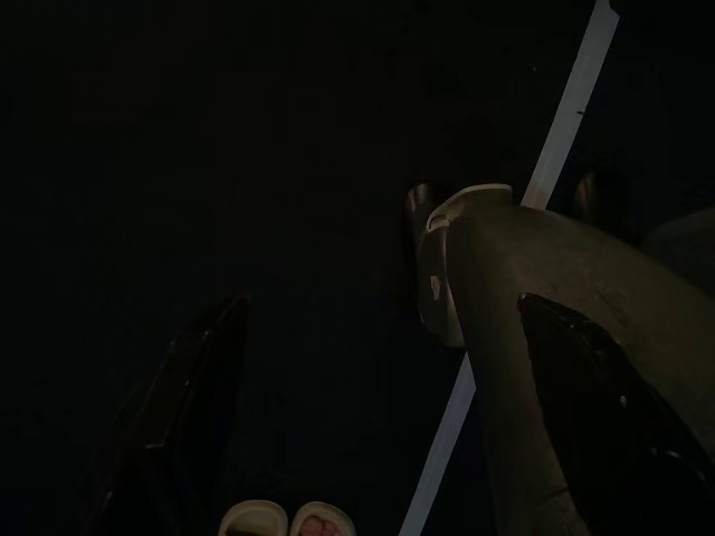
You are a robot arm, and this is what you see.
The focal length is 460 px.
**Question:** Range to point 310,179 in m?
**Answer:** 0.598 m

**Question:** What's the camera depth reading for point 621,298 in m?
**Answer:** 0.124 m

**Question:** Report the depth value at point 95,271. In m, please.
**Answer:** 0.617 m

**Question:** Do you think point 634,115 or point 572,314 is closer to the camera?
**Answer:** point 572,314

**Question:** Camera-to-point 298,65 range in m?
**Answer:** 0.567 m

